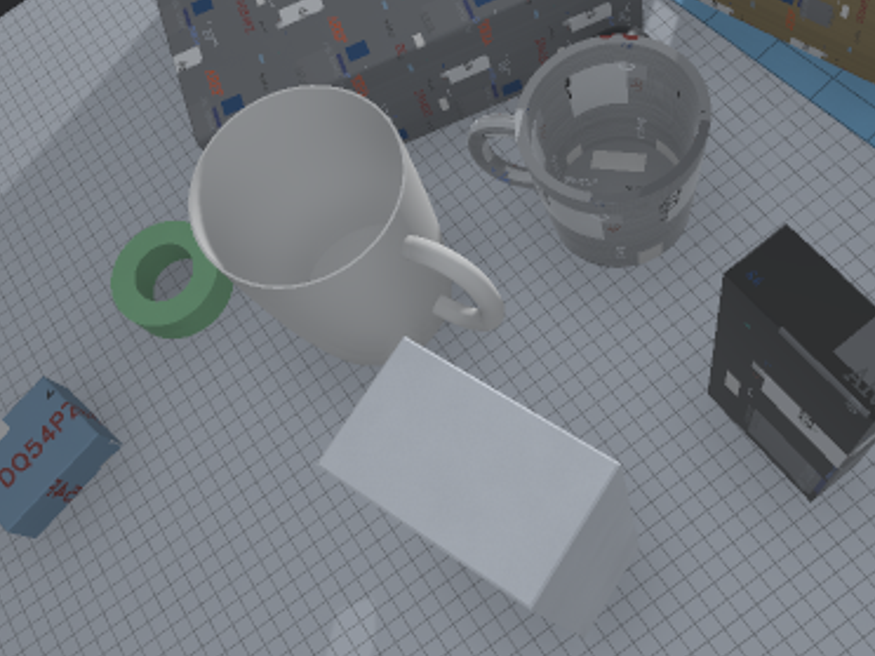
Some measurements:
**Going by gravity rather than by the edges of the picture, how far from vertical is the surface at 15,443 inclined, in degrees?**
90

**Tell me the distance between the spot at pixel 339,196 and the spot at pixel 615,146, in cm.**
13.7

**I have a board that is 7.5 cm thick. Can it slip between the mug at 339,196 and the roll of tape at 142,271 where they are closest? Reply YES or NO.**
NO.

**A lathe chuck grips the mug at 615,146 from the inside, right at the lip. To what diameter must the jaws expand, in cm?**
7.2

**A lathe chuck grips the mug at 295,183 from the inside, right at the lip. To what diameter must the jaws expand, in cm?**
8.7

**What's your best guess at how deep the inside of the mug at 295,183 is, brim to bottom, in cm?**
11.0

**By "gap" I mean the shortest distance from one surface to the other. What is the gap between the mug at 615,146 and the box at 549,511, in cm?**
9.9

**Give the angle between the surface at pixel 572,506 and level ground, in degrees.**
1

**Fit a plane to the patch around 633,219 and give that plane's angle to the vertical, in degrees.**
5

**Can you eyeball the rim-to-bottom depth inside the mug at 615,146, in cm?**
6.9

